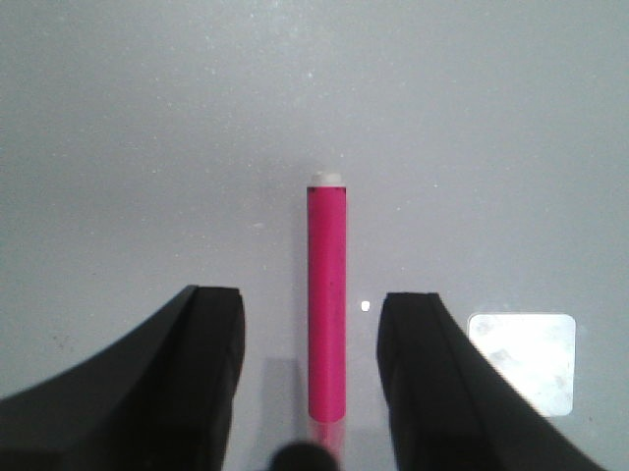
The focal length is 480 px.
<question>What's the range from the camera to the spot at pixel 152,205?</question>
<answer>19.9 centimetres.</answer>
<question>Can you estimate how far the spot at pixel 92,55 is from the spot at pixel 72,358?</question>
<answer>12.5 centimetres.</answer>
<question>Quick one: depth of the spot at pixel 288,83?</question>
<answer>19.7 centimetres.</answer>
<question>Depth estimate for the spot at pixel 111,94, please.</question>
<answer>19.8 centimetres.</answer>
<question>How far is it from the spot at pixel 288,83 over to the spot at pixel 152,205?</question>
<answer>7.5 centimetres.</answer>
